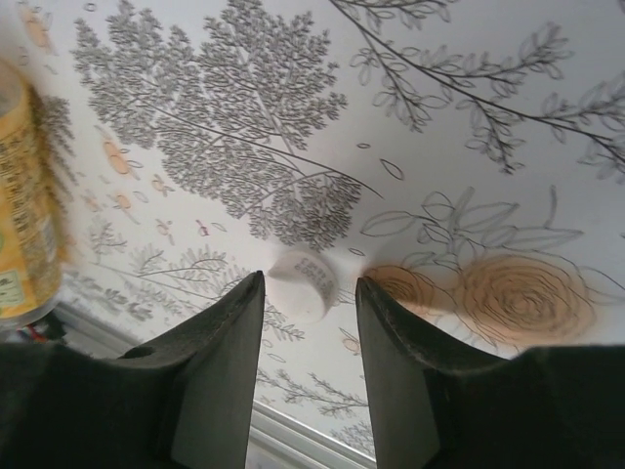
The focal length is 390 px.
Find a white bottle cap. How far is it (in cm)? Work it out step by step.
Position in the image: (304, 283)
Edge pixels: (281, 312), (322, 260)
Size in pixels = √((322 − 281)² + (312 − 260)²) = 66 px
Real size ≈ 2.7 cm
Depth = focal length × real size ÷ size in pixels = 390 × 2.7 ÷ 66 = 16.0 cm
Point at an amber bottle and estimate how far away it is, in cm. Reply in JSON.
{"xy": [23, 226], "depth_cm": 20.3}
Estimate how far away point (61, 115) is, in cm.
18.3
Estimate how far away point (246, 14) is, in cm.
11.1
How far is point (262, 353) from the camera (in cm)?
21.9
